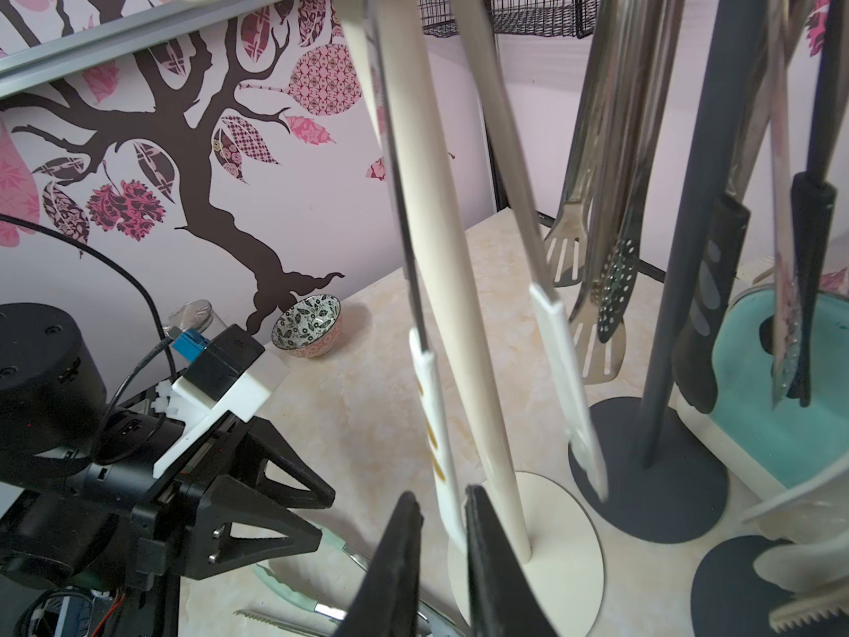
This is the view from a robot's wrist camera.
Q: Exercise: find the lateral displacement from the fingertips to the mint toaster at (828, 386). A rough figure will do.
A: It's 25 cm right.
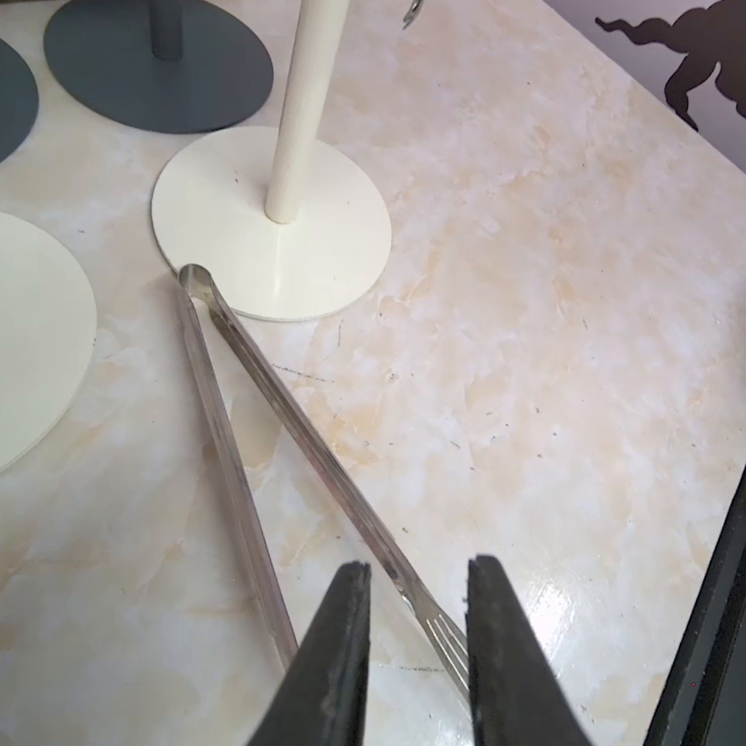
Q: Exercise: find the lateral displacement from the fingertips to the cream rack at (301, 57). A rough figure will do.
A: It's 5 cm left.
